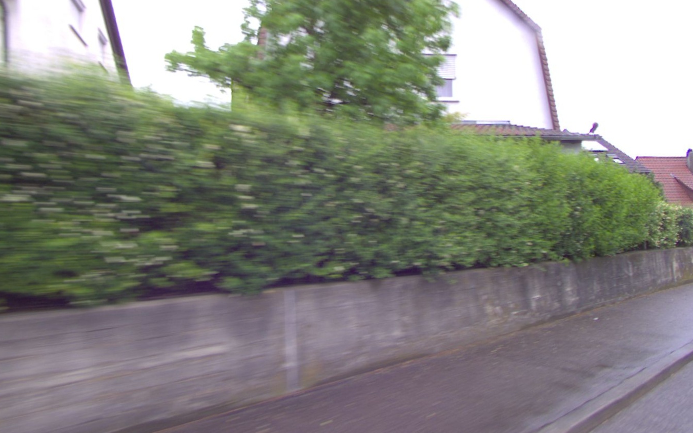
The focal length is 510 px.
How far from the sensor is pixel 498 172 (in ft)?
19.9

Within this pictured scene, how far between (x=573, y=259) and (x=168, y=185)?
23.2 feet

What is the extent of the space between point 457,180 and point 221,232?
9.54 feet

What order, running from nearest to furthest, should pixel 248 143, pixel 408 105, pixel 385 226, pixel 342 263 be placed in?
pixel 248 143 → pixel 342 263 → pixel 385 226 → pixel 408 105

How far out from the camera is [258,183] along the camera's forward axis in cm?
400

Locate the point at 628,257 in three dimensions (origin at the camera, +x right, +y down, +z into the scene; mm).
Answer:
(5381, 759, 10477)

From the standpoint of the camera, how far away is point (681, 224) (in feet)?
44.3

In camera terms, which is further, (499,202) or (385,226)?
(499,202)

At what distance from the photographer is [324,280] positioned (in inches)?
185

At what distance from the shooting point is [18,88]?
9.19ft

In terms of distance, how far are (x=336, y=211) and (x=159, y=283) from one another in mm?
1643

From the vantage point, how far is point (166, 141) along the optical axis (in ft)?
11.3

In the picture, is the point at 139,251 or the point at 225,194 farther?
the point at 225,194

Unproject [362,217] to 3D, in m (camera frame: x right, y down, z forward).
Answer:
(0.14, 0.00, 4.88)

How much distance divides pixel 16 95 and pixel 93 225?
857 mm

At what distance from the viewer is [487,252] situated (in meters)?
6.47

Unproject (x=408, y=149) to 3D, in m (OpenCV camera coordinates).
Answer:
(0.63, -0.67, 5.38)

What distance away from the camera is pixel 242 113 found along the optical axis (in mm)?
3893

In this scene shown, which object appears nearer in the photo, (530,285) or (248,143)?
(248,143)

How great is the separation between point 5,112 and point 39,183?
1.39ft

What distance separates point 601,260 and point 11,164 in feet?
30.6

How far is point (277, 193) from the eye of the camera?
13.5 ft

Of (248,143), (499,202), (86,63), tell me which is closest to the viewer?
(86,63)
